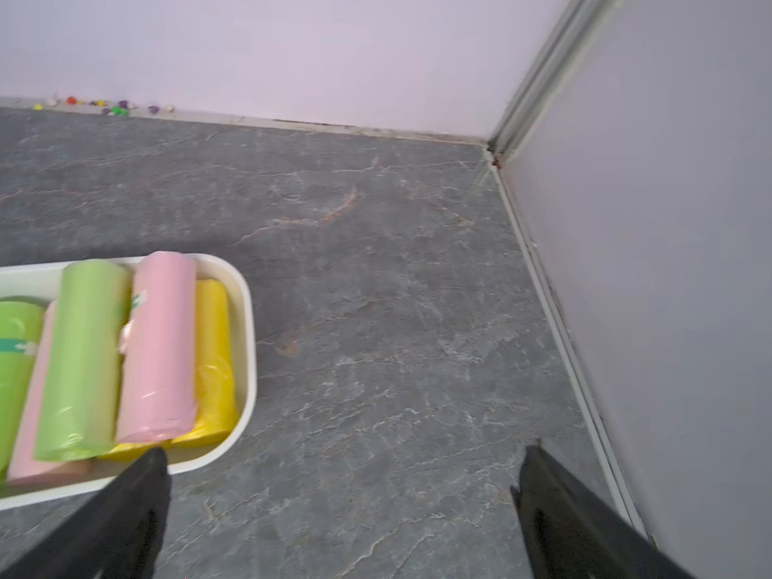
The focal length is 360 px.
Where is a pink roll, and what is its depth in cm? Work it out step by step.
Location: (156, 398)
Edges: (125, 345), (195, 351)
Size in pixels = √((195 − 125)² + (351 − 345)²) = 70 px
Physical size ≈ 5.1 cm
Depth = focal length × physical size / size in pixels = 360 × 5.1 / 70 = 26.2 cm
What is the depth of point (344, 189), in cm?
49.6
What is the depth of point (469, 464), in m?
0.352
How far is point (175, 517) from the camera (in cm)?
29.0
